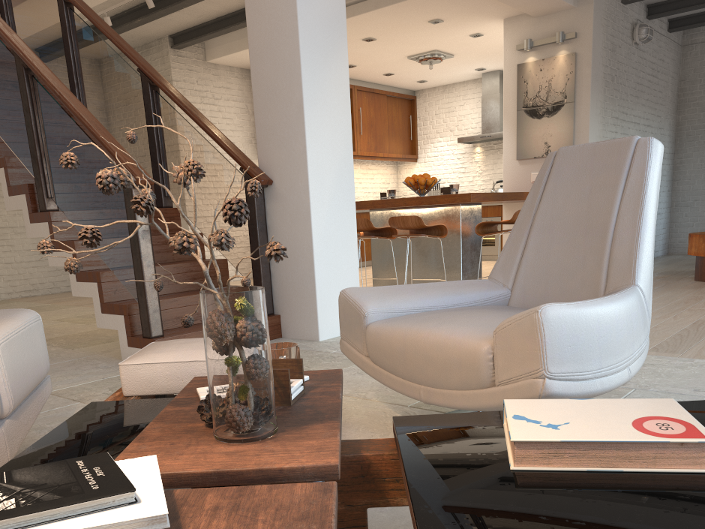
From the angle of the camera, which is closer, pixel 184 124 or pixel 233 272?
pixel 184 124

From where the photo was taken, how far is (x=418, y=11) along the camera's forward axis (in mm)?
7377

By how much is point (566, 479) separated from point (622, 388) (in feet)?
6.38

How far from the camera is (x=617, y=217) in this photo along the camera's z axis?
7.52 feet

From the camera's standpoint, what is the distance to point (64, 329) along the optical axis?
544 centimetres

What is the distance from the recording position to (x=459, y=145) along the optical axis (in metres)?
11.4

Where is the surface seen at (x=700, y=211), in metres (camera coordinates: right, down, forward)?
(4.98, -0.73, 9.64)

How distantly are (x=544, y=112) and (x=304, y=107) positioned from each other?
4188mm

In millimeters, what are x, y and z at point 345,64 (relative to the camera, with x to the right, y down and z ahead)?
(-46, -1251, 4480)

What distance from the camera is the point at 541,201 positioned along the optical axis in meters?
2.59

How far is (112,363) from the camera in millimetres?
3909

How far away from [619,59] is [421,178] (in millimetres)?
3219

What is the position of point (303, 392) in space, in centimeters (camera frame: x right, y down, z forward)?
(-11, 29, 149)

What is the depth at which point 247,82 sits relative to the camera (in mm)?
9533

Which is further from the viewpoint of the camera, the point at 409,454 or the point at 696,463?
the point at 409,454

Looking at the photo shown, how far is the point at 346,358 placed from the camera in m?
3.71

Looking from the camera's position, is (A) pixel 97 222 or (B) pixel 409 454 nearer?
(B) pixel 409 454

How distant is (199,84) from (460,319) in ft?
24.8

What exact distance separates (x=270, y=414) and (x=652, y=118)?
8.96 m

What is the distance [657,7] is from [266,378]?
28.9 ft

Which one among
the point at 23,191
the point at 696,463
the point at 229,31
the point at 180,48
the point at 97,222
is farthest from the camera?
the point at 180,48

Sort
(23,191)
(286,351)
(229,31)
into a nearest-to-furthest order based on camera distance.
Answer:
(286,351)
(23,191)
(229,31)

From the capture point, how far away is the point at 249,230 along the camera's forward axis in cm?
447
